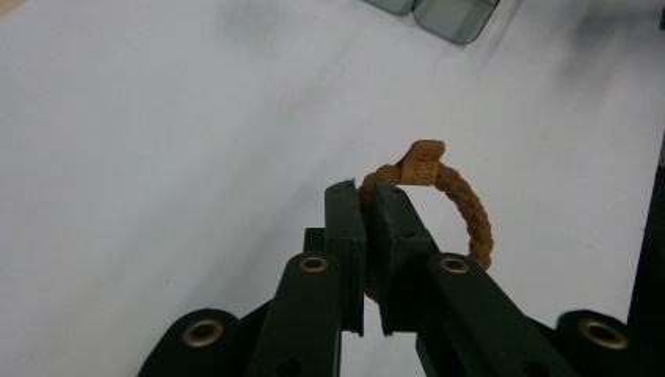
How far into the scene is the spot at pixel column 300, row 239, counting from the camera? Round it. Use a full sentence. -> The image puts the spot at pixel column 300, row 239 at a depth of 9 in.
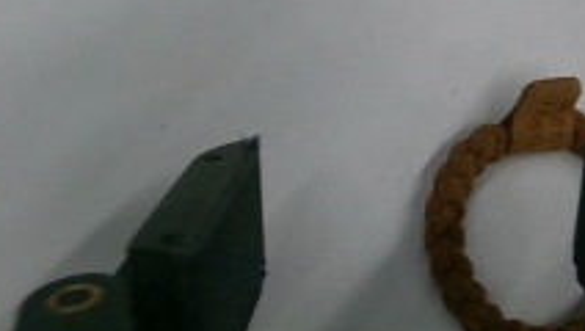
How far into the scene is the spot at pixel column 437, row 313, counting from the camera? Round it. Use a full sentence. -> The image puts the spot at pixel column 437, row 313 at a depth of 5 in.
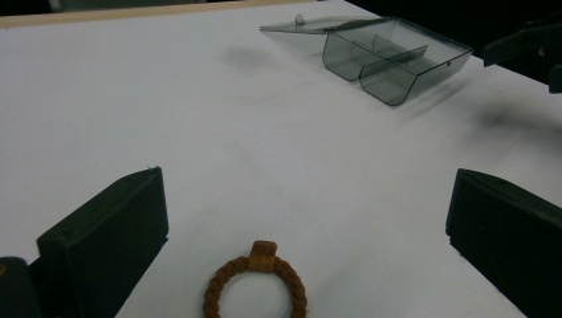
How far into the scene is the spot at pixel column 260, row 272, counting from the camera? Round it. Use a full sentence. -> The image puts the spot at pixel column 260, row 272 at a depth of 7 in.
